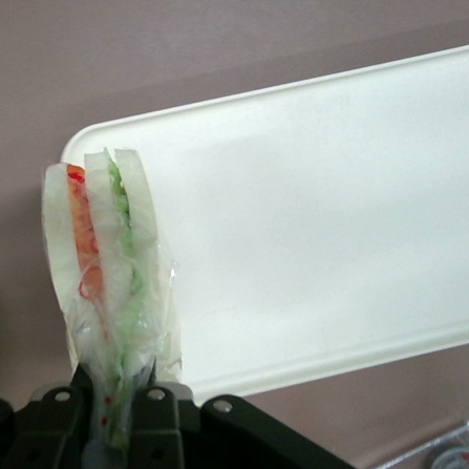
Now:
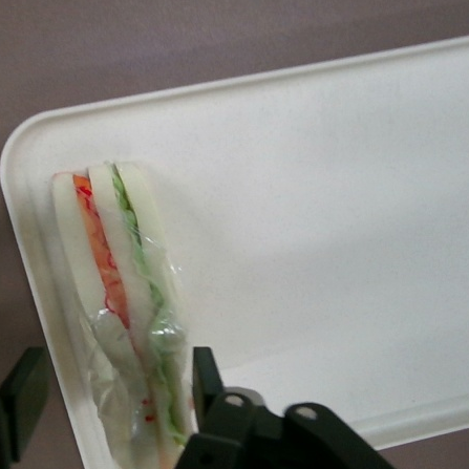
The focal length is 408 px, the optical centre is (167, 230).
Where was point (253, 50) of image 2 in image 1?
[239, 75]
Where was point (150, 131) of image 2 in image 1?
[166, 136]
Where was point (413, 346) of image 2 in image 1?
[369, 293]
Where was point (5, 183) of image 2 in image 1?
hidden
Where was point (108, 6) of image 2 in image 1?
[134, 49]
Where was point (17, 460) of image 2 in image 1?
on the gripper
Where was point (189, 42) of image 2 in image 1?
[192, 71]
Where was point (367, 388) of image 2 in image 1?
[334, 325]
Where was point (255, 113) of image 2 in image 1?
[241, 120]
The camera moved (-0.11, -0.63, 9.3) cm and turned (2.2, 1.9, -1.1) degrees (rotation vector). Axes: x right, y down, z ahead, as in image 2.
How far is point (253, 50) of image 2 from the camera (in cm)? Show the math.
Match in image 1: (239, 75)
Lens distortion: small
Without the rotation = (239, 75) rotated by (-2.2, -1.9, 1.1) degrees = (227, 95)
Disparity in y = 95 − 50 = 45 px
Pixels from centre = 95 − 230 = -135 px
Depth = (focal length × move down − pixels from centre × move ahead) ÷ disparity = (408 × (-0.63) − (-135) × 9.3) ÷ 45 = (-257.04 − (-1255.5)) ÷ 45 = 998.46 ÷ 45 = 22.2 cm
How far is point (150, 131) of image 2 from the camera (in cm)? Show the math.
Match in image 1: (166, 136)
Lens distortion: small
Without the rotation = (166, 136) rotated by (-2.2, -1.9, 1.1) degrees = (154, 152)
Disparity in y = 152 − 131 = 21 px
Pixels from centre = 152 − 230 = -78 px
Depth = (focal length × move down − pixels from centre × move ahead) ÷ disparity = (408 × (-0.63) − (-78) × 9.3) ÷ 21 = (-257.04 − (-725.4)) ÷ 21 = 468.36 ÷ 21 = 22.3 cm
